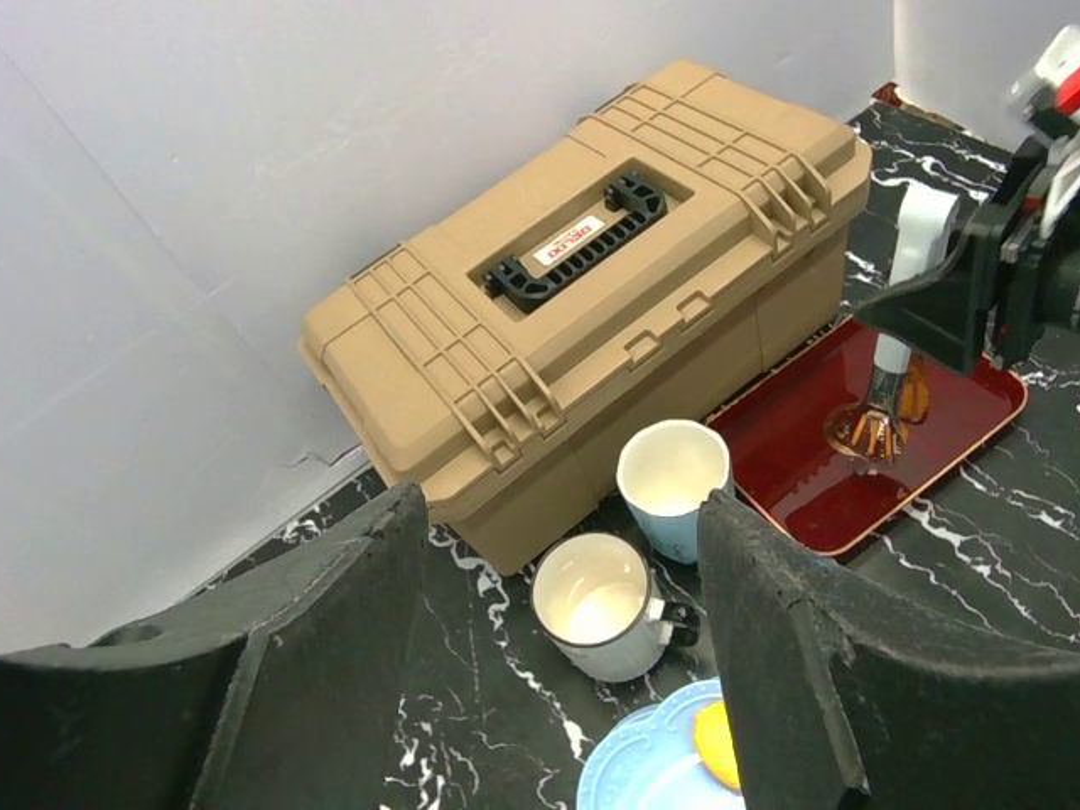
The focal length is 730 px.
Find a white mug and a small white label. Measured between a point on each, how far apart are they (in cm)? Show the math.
White mug: at (606, 616), depth ≈ 50.6 cm
Small white label: at (586, 228), depth ≈ 57.8 cm
Offset across the image ≈ 28.7 cm
Depth offset = 57.8 − 50.6 = 7.2 cm
Distance = √(offset across the image² + depth offset²) = √(28.7² + 7.2²) = 29.6 cm
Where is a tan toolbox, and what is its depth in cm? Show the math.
Position in the image: (576, 313)
Opposite edges: (378, 469), (822, 117)
Span in pixels = √((822 − 378)² + (469 − 117)²) = 567 px
Real span ≈ 42.1 cm
Depth = focal length × real span ÷ span in pixels = 730 × 42.1 ÷ 567 = 54.2 cm
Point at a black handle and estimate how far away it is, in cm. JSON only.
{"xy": [630, 194], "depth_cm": 56.3}
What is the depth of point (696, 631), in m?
0.52
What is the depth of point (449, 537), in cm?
68.6
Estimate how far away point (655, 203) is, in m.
0.56
